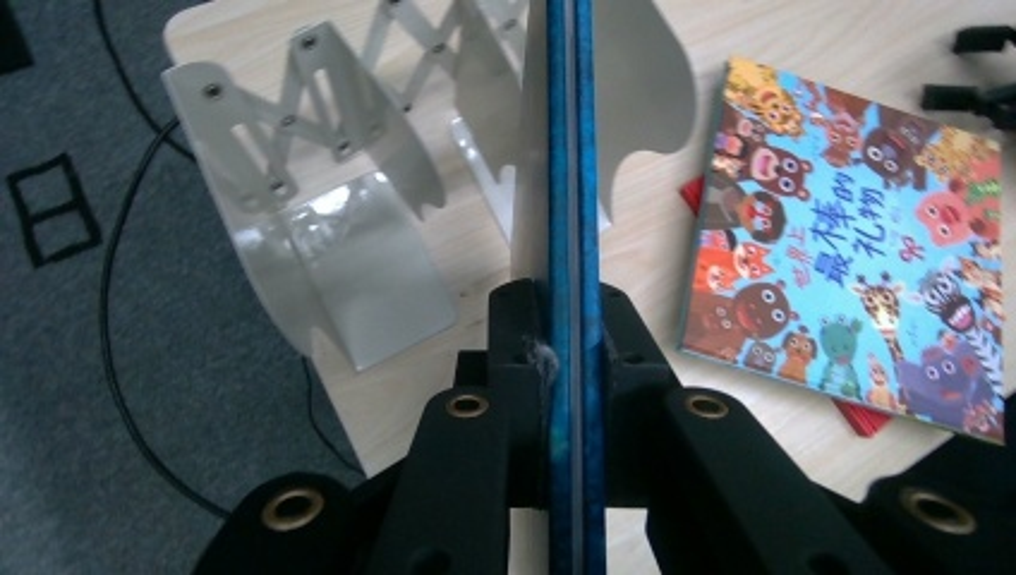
**Question:** For my lab report, what is the width of the flat book seen at <851, 240>? A rough figure will do. Use a full sentence.
**Answer:** For the flat book seen at <851, 240>, the width is 0.26 metres.

**Question:** Next: the blue book seen at <569, 240> or the rack seen at <348, 228>, which is closer to the camera? Use a full sentence.
**Answer:** Between the blue book seen at <569, 240> and the rack seen at <348, 228>, the one closer to the camera is the blue book.

**Question:** How far does the flat book seen at <851, 240> lie from the point of view of this shot? A rough figure will do. Use a full sentence.
**Answer:** The camera depth at the flat book seen at <851, 240> is 0.41 metres.

